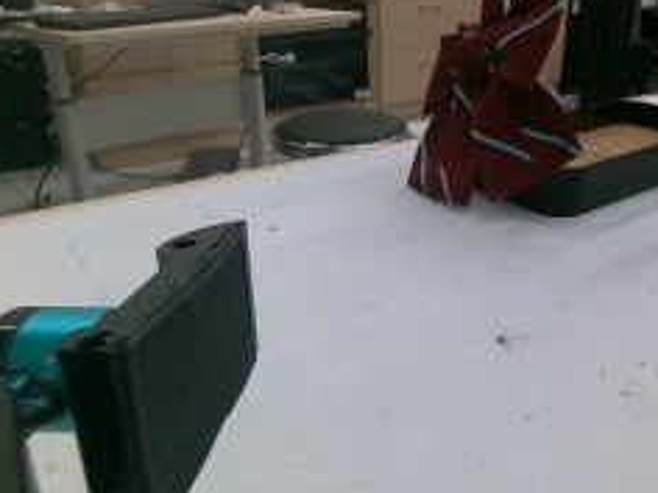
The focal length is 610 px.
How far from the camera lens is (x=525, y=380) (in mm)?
207

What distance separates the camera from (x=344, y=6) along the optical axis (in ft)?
8.742

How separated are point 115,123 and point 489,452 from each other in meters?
1.787

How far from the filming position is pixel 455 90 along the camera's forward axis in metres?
0.350

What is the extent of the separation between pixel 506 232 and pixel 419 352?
0.121 metres

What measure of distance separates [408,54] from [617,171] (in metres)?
2.711

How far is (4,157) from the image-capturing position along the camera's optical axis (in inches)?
96.41

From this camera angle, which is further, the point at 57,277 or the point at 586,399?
the point at 57,277

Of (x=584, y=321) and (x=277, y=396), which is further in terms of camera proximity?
(x=584, y=321)

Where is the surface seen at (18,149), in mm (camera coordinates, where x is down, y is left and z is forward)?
(-366, 1137, 2455)

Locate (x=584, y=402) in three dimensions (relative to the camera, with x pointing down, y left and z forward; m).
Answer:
(0.053, -0.085, 0.193)

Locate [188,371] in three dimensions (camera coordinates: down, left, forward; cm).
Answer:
(1.6, 1.7, 8.0)

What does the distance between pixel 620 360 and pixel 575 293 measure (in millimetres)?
50

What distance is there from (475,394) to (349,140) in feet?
3.744

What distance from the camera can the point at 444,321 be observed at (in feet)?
0.804

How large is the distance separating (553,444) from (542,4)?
0.214m

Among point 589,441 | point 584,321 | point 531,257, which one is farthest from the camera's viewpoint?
point 531,257

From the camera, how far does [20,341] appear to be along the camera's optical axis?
8.0 centimetres

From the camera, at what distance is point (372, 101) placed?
2945 millimetres

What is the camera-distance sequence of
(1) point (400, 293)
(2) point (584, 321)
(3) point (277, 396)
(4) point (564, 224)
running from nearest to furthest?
(3) point (277, 396)
(2) point (584, 321)
(1) point (400, 293)
(4) point (564, 224)

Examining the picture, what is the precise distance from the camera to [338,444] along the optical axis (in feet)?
0.617

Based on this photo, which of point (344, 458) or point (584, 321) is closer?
point (344, 458)

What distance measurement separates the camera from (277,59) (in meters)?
2.064
